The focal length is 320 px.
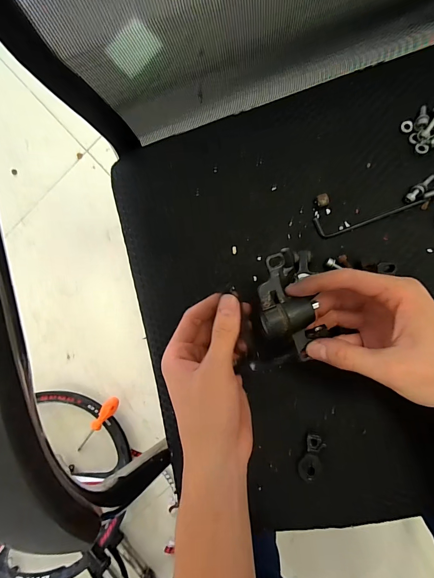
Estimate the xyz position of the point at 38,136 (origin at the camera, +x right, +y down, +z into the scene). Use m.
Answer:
(-0.503, -0.431, 0.917)

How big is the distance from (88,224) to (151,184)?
2.016 feet

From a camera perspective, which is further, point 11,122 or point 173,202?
point 11,122

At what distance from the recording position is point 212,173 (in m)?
0.36

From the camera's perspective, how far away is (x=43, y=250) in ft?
2.90

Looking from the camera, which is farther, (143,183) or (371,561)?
(371,561)

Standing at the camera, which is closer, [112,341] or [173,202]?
[173,202]

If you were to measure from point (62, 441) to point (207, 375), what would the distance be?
2.884 ft

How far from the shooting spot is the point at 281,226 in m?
0.34

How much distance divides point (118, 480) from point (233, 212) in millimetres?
271

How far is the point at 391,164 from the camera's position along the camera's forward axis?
1.083 feet

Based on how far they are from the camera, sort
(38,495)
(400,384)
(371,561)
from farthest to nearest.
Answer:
(371,561) → (400,384) → (38,495)

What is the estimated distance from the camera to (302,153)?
346mm

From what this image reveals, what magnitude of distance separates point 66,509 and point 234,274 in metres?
0.24

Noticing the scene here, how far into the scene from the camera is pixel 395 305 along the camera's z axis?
23.2 cm

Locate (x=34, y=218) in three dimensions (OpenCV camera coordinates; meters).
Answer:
(-0.505, -0.197, 0.897)

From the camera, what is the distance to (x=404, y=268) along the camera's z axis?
0.32m

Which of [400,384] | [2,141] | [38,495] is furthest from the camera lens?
[2,141]

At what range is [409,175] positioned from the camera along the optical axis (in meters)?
0.33

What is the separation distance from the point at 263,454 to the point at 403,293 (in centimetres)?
20.4

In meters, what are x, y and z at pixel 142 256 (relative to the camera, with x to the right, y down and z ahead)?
(-0.084, -0.037, 0.364)

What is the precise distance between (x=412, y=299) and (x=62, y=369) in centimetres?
85.2

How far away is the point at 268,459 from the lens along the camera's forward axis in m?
0.32
